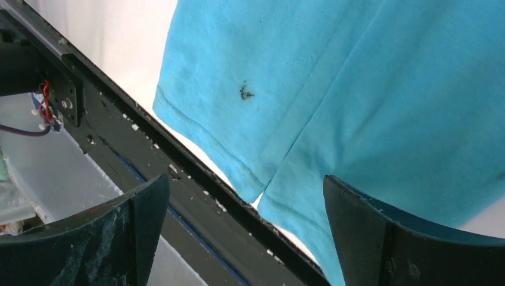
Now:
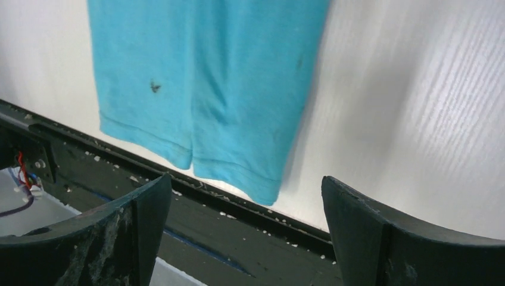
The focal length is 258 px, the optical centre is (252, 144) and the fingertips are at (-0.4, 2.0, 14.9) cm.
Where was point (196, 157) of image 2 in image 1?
[270, 196]
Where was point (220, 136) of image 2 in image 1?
[312, 190]
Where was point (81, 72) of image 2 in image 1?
[146, 26]
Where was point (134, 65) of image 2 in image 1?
[227, 54]
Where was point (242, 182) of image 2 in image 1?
[317, 246]
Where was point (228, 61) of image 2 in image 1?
[377, 116]
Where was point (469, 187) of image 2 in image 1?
out of view
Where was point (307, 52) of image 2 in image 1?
out of view
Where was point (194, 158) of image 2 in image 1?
[266, 196]
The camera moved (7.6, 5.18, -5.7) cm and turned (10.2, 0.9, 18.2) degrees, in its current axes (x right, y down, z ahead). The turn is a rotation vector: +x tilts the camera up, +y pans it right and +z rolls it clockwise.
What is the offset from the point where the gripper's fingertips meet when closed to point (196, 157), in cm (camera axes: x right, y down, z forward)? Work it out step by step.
In image 1: (270, 196)
Lens distortion: small
Corrected for the turn = (270, 196) rotated by (-10.2, -0.9, -18.2) degrees = (290, 237)
Parallax in x = 290 - 196 = 94 px
Pixels from centre = 290 - 252 = 38 px
Depth = (focal length × move right - pixels from centre × move ahead) / parallax = (258 × 7.6 - 38 × (-5.7)) / 94 = (1960.8 - (-216.6)) / 94 = 2177.4 / 94 = 23.2 cm
Right of the camera = (x - centre x) × depth / focal length = (196 - 252) × 23.2 / 258 = -5.0 cm
Down from the camera = (y - centre y) × depth / focal length = (157 - 144) × 23.2 / 258 = 1.2 cm
From the fingertips = (right, down, depth) - fingertips = (-5.0, 1.2, 23.2) - (-0.4, 2.0, 14.9) = (-4.6, -0.8, 8.3) cm
Between the fingers? no
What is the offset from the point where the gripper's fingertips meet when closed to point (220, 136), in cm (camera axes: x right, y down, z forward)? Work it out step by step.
In image 1: (312, 190)
Lens distortion: small
Corrected for the turn = (312, 190) rotated by (-10.2, -0.9, -18.2) degrees = (329, 217)
Parallax in x = 329 - 220 = 109 px
Pixels from centre = 329 - 252 = 77 px
Depth = (focal length × move right - pixels from centre × move ahead) / parallax = (258 × 7.6 - 77 × (-5.7)) / 109 = (1960.8 - (-438.9)) / 109 = 2399.7 / 109 = 22.0 cm
Right of the camera = (x - centre x) × depth / focal length = (220 - 252) × 22.0 / 258 = -2.7 cm
Down from the camera = (y - centre y) × depth / focal length = (136 - 144) × 22.0 / 258 = -0.7 cm
From the fingertips = (right, down, depth) - fingertips = (-2.7, -0.7, 22.0) - (-0.4, 2.0, 14.9) = (-2.3, -2.7, 7.1) cm
Between the fingers? no
